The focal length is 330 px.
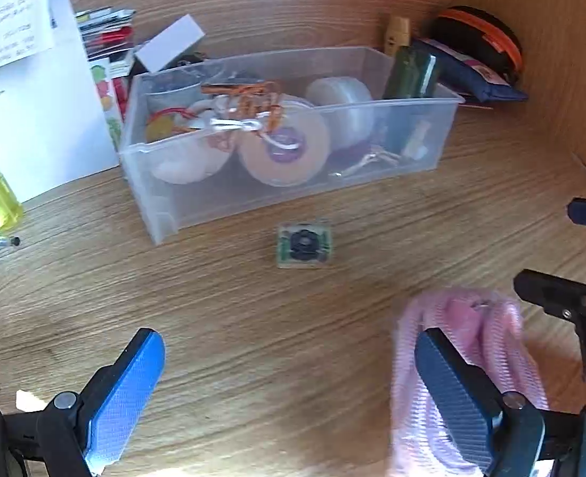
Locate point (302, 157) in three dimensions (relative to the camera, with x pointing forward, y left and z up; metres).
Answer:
(0.218, -0.007, 0.055)

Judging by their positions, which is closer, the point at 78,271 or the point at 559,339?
the point at 559,339

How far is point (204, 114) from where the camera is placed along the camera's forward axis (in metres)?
0.205

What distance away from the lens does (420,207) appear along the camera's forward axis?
24.3cm

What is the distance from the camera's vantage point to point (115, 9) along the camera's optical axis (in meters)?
0.276

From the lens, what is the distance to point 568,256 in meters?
0.203

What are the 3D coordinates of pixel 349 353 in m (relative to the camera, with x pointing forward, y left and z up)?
(0.164, -0.030, -0.061)

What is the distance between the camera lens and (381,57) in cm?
30.2

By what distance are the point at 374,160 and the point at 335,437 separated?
19.5 cm

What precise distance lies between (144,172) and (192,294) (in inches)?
3.10

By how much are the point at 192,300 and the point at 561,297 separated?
20.1 cm

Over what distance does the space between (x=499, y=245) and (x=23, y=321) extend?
35.7 centimetres

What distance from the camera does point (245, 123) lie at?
6.80 inches

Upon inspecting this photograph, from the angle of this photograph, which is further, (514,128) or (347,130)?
(514,128)

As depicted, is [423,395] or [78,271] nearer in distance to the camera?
[423,395]

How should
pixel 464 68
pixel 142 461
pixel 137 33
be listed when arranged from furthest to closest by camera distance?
pixel 464 68 > pixel 137 33 > pixel 142 461

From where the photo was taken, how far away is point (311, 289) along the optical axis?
19.3cm

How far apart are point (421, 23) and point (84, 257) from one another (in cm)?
57.1

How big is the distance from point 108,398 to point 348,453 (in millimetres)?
111

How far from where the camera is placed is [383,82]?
0.315 meters

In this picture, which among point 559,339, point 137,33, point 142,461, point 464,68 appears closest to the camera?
point 142,461

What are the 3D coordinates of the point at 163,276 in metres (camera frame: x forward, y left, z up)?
(0.200, 0.084, -0.024)

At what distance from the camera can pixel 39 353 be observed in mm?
155
